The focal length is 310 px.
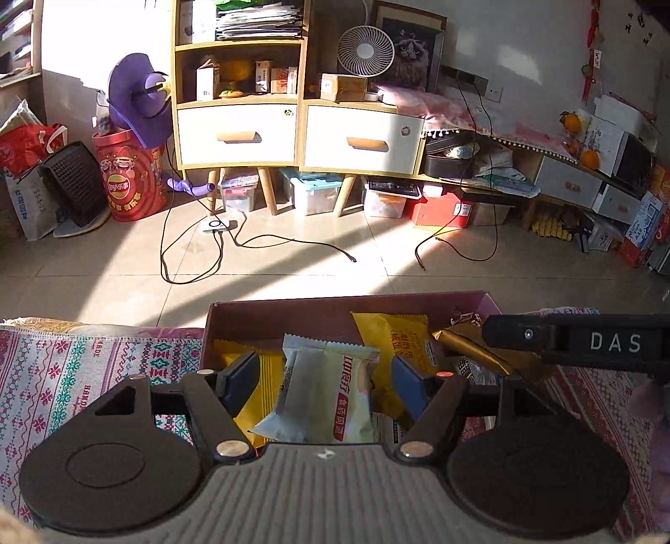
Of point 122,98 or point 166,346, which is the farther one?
point 122,98

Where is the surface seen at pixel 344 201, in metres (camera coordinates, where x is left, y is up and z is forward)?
(-0.062, 0.291, 1.037)

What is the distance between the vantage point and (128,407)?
7.7 cm

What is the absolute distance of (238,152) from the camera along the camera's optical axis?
0.861m

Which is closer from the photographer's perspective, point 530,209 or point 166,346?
point 166,346

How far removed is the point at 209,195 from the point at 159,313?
0.457 metres

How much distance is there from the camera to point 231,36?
61.1 cm

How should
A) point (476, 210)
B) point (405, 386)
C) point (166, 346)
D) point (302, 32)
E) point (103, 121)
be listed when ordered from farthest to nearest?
point (476, 210) → point (103, 121) → point (302, 32) → point (166, 346) → point (405, 386)

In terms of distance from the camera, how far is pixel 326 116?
2.642 ft

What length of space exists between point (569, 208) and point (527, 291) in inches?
32.44

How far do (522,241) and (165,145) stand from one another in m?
1.483

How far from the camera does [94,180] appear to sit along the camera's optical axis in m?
0.927

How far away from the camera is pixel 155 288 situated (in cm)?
74.8

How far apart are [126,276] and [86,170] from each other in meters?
0.579

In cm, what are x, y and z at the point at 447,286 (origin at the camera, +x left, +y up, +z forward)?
(-35.4, 0.2, 86.1)

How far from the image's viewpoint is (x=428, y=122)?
832 mm

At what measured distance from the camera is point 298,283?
2.672 feet

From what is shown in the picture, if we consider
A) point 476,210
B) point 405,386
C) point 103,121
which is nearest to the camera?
point 405,386

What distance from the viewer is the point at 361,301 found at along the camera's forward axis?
248 mm

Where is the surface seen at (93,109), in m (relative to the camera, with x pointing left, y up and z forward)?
(0.949, 0.726, 0.848)

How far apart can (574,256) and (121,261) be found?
181.7 cm

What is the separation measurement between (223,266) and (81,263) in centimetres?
52.0

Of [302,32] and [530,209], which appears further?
[530,209]
